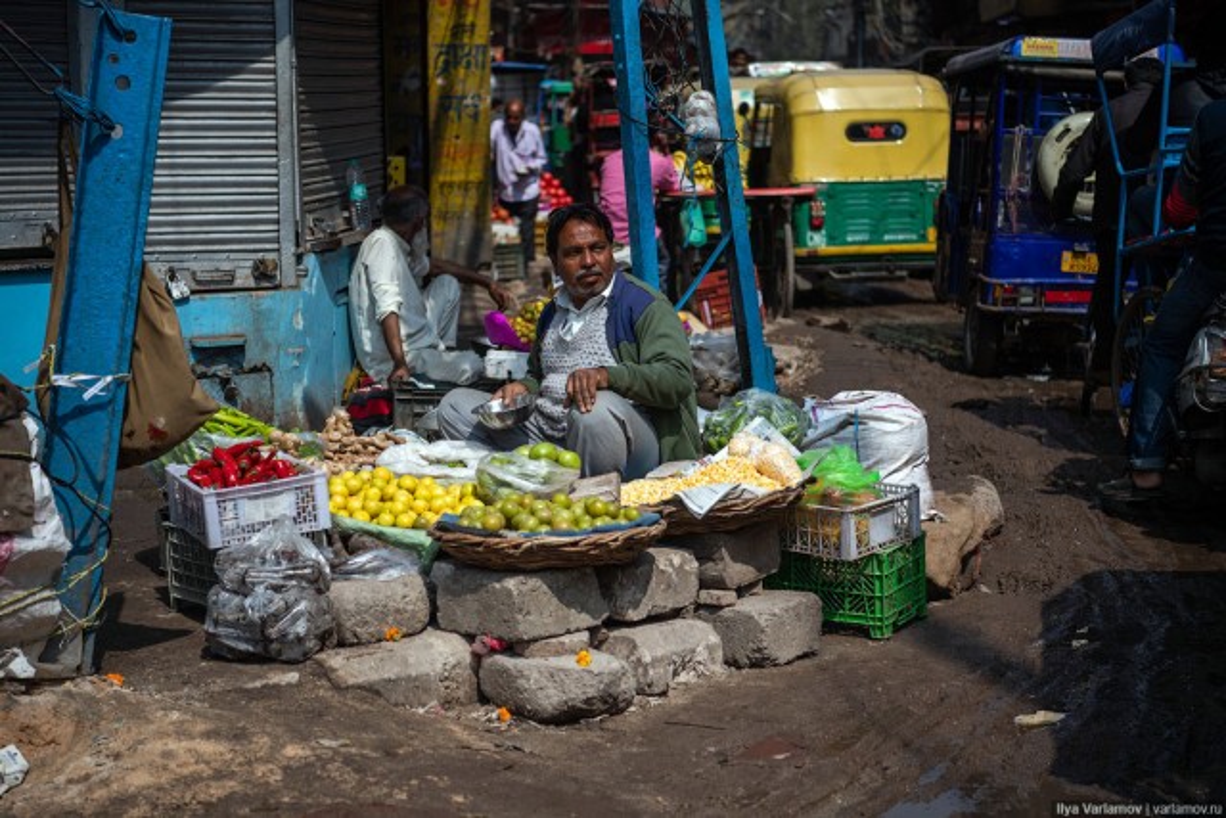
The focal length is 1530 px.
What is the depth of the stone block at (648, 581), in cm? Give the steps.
Opposite edges: (602, 593), (699, 570)
Real size: about 38.5 cm
Apparent size = sqrt((699 - 602)^2 + (593 - 570)^2) = 100 px
Distance from the camera = focal length * real size / apparent size = 1530 * 38.5 / 100 = 589.0 cm
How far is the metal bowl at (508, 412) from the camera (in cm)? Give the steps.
Opposite edges: (474, 412), (534, 405)
Real size: about 26.9 cm
Apparent size = sqrt((534 - 474)^2 + (412 - 405)^2) = 60 px
Distance from the camera = focal length * real size / apparent size = 1530 * 26.9 / 60 = 686.0 cm
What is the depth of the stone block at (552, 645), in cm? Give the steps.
Opposite edges: (516, 654), (590, 639)
Real size: about 27.7 cm
Apparent size = sqrt((590 - 516)^2 + (654 - 639)^2) = 76 px
Distance from the camera = focal length * real size / apparent size = 1530 * 27.7 / 76 = 557.6 cm
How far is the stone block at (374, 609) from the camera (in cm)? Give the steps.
Opposite edges: (331, 609), (431, 609)
Real size: about 37.5 cm
Apparent size = 431 - 331 = 100 px
Distance from the camera = focal length * real size / apparent size = 1530 * 37.5 / 100 = 573.8 cm
